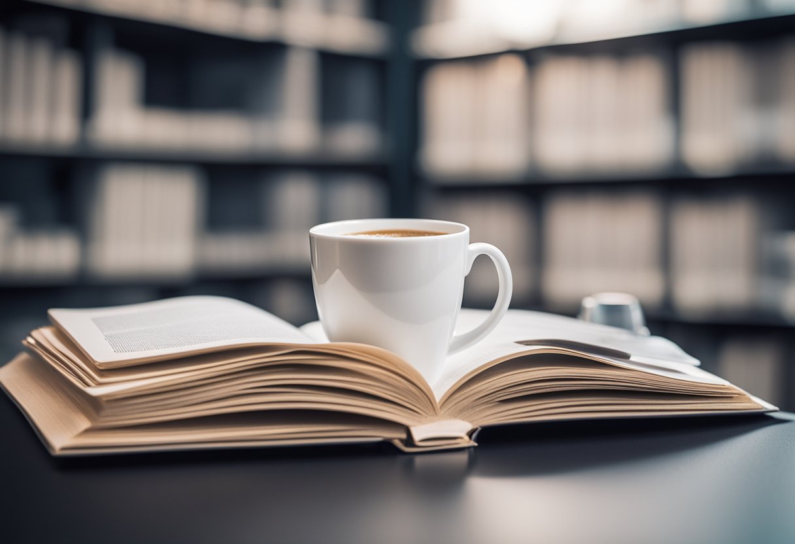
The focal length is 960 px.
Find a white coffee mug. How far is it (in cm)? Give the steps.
Location: (400, 287)
Edges: (312, 268), (507, 309)
Span in pixels = √((507 - 312)² + (309 - 268)²) = 199 px
Physical span ≈ 10.3 cm
Depth = focal length × physical span / span in pixels = 960 × 10.3 / 199 = 49.7 cm
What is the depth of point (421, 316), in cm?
50.0
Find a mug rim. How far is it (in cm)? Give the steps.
Location: (392, 220)
Edges: (309, 230), (468, 228)
Span in pixels = √((468 - 309)² + (230 - 228)²) = 159 px
Physical span ≈ 8.9 cm
Depth = focal length × physical span / span in pixels = 960 × 8.9 / 159 = 53.7 cm
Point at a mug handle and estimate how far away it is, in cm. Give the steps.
Location: (501, 295)
Edges: (471, 344), (497, 249)
Span in pixels = √((497 - 471)² + (344 - 249)²) = 98 px
Physical span ≈ 5.5 cm
Depth = focal length × physical span / span in pixels = 960 × 5.5 / 98 = 53.9 cm
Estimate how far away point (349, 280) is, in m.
0.49
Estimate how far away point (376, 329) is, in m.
0.50
